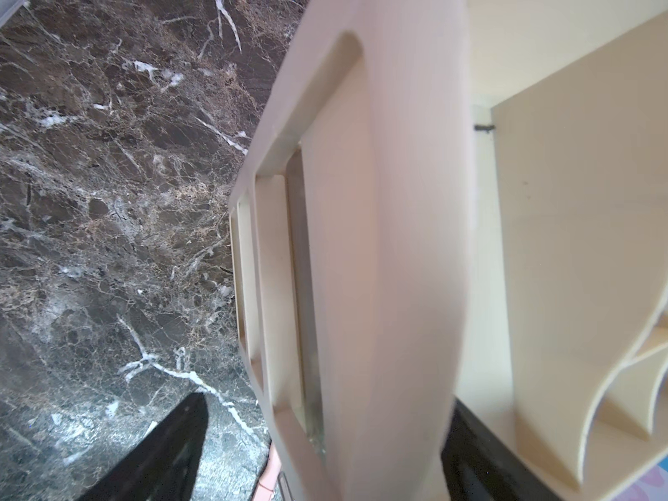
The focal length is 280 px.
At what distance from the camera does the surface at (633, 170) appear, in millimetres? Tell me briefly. Measured from the camera, the surface at (633, 170) is 85 mm away.
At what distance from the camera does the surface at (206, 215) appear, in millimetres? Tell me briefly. Measured from the camera, the surface at (206, 215) is 285 mm away.
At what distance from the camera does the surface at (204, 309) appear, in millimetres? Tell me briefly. Measured from the camera, the surface at (204, 309) is 282 mm away.
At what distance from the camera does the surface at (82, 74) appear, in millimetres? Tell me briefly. Measured from the camera, the surface at (82, 74) is 244 mm away.
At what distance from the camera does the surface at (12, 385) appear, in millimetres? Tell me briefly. Measured from the camera, the surface at (12, 385) is 219 mm away.
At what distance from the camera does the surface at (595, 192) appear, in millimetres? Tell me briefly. Measured from the camera, the surface at (595, 192) is 94 mm away.
